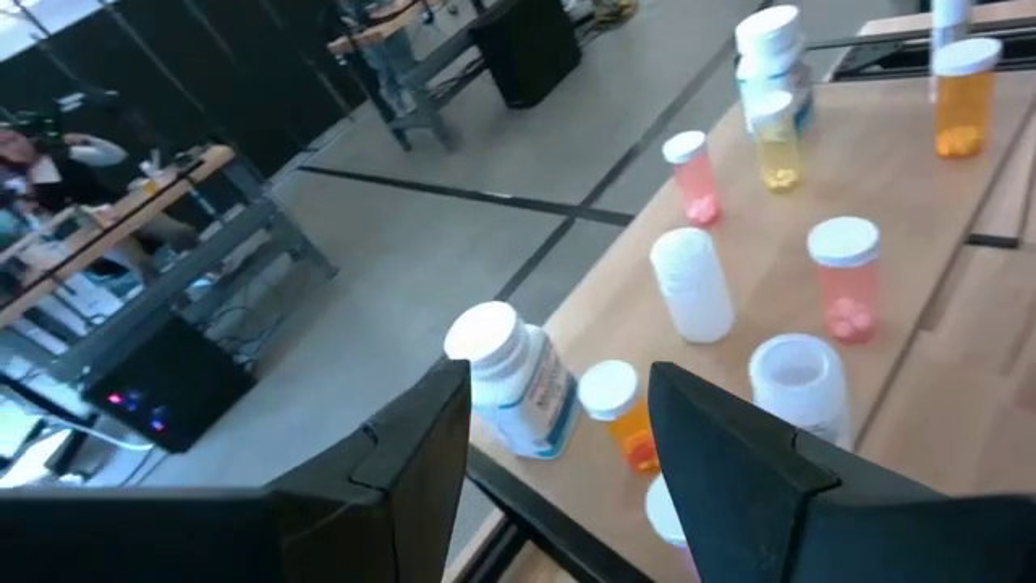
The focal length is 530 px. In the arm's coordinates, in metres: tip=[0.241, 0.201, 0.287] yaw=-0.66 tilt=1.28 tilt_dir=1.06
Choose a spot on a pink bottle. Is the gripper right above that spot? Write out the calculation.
Pink bottle: pixel (844, 237)
Going straight down, the gripper lands: below the image
Error right in the image ≈ 0.102 m
Error up in the image ≈ 0.123 m
Image right, in the arm's axes = (cos(yaw), sin(yaw)) = (cos(-0.66), sin(-0.66)) = (0.790, -0.613)
Image up, in the arm's axes = (-sin(yaw), cos(yaw)) = (0.613, 0.790)
Move = error right * image right + error up * image up = 0.102 * (0.790, -0.613) + 0.123 * (0.613, 0.790) = (0.156, 0.035) m
Target = tip + move = (0.241, 0.201) + (0.156, 0.035) = (0.397, 0.236) m
Length of the move = sqrt(0.156^2 + 0.035^2) = 0.160 m
Lined up (within 0.02 m)? 0.160 >= 0.02, so no
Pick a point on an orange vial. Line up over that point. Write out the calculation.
Orange vial: pixel (612, 404)
Going straight down, the gripper lands: below the image
Error right in the image ≈ -0.015 m
Error up in the image ≈ 0.070 m
Image right, in the arm's axes = (cos(yaw), sin(yaw)) = (cos(-0.66), sin(-0.66)) = (0.790, -0.613)
Image up, in the arm's axes = (-sin(yaw), cos(yaw)) = (0.613, 0.790)
Move = error right * image right + error up * image up = -0.015 * (0.790, -0.613) + 0.070 * (0.613, 0.790) = (0.031, 0.064) m
Target = tip + move = (0.241, 0.201) + (0.031, 0.064) = (0.272, 0.265) m
Length of the move = sqrt(0.031^2 + 0.064^2) = 0.071 m
Lined up already (within 0.02 m)? 0.071 >= 0.02, so no
